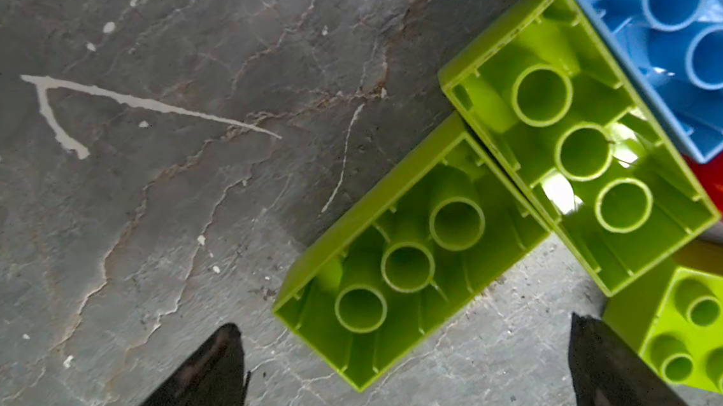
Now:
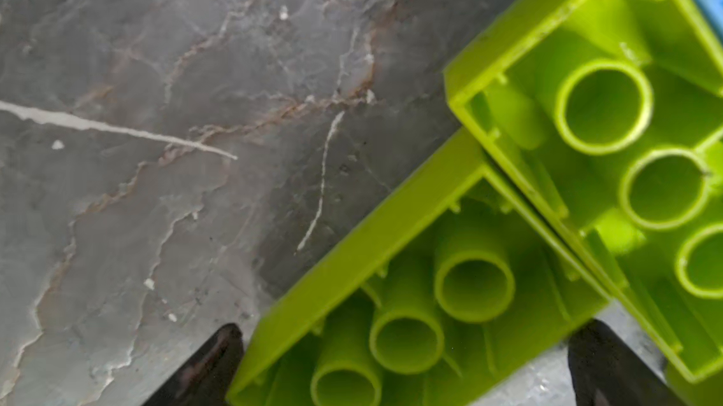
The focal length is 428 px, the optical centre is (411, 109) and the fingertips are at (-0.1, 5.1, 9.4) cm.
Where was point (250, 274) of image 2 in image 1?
[283, 232]
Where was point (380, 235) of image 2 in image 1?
[390, 186]
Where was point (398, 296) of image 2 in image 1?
[401, 234]
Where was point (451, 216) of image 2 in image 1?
[442, 167]
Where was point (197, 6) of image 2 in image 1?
[262, 23]
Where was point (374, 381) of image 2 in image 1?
[382, 299]
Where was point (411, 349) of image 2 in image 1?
[410, 275]
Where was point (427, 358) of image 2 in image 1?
[422, 281]
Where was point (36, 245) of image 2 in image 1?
[113, 206]
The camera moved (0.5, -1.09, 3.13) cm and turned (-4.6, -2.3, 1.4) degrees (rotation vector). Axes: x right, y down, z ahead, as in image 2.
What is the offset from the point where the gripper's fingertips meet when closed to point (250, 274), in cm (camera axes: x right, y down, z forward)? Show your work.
In image 1: (283, 232)
Lens distortion: small
Without the rotation = (283, 232) rotated by (4.6, 2.3, -1.4) degrees = (306, 197)
Parallax in y = 197 - 274 = -77 px
Pixels from centre = 197 - 109 = 88 px
Depth = (focal length · move down - pixels from centre · move ahead) / parallax = (428 · (-1.09) - 88 · 3.13) / (-77) = (-466.52 - 275.44) / (-77) = -741.96 / (-77) = 9.6 cm
Right of the camera ≈ -3.6 cm
Down from the camera ≈ 3.5 cm
From the fingertips = (right, down, depth) - fingertips = (-3.6, 3.5, 9.6) - (-0.1, 5.1, 9.4) = (-3.5, -1.6, 0.2) cm
Would closing now pinch that exact spot? maybe
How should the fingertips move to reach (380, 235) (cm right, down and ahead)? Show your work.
In image 1: (390, 186)
Lens distortion: small
Without the rotation = (390, 186) rotated by (4.6, 2.3, -1.4) degrees = (409, 151)
Parallax in y = 151 - 235 = -84 px
Pixels from centre = 151 - 109 = 42 px
Depth = (focal length · move down - pixels from centre · move ahead) / parallax = (428 · (-1.09) - 42 · 3.13) / (-84) = (-466.52 - 131.46) / (-84) = -597.98 / (-84) = 7.1 cm
Right of the camera = (x - centre x) · depth / focal length = (380 - 411) · 7.1 / 428 = -0.5 cm
Down from the camera = (y - centre y) · depth / focal length = (235 - 109) · 7.1 / 428 = 2.1 cm
From the fingertips = (right, down, depth) - fingertips = (-0.5, 2.1, 7.1) - (-0.1, 5.1, 9.4) = (-0.4, -3.0, -2.3) cm
Would closing now pinch that exact spot? no
